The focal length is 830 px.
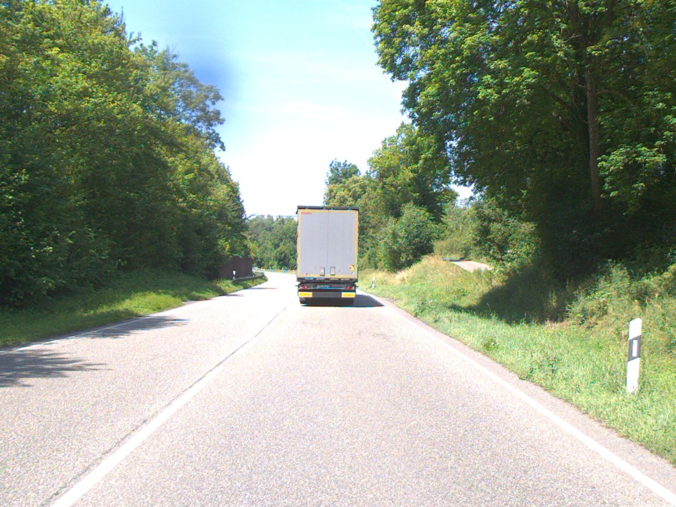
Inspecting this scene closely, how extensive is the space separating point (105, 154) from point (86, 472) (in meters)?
34.2

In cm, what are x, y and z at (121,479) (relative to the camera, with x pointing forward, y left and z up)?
(610, 159, -158)

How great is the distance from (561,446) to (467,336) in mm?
10981

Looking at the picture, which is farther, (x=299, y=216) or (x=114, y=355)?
(x=299, y=216)

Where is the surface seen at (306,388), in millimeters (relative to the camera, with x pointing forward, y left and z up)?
(10924, 409, -1702)

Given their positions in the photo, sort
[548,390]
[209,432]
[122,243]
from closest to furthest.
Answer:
[209,432]
[548,390]
[122,243]

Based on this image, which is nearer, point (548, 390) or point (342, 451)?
point (342, 451)

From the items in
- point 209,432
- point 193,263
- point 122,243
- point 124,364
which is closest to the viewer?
point 209,432

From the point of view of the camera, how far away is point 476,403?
9.59 meters

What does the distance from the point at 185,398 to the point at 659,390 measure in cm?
547

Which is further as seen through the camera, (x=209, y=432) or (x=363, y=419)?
(x=363, y=419)

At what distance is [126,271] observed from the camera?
1753 inches

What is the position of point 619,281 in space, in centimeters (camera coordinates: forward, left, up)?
(1937, -665, -63)

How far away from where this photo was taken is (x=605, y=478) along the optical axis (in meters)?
6.15

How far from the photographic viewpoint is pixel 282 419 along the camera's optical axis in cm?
858

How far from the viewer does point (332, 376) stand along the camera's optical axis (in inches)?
475

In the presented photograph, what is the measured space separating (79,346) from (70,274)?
16.8m

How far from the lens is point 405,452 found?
6962 mm

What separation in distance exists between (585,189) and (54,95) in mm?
19599

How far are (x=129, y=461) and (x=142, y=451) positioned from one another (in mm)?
323

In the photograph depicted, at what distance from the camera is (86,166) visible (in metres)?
35.4

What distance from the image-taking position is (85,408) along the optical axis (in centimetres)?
918

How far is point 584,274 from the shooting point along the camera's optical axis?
24.8m
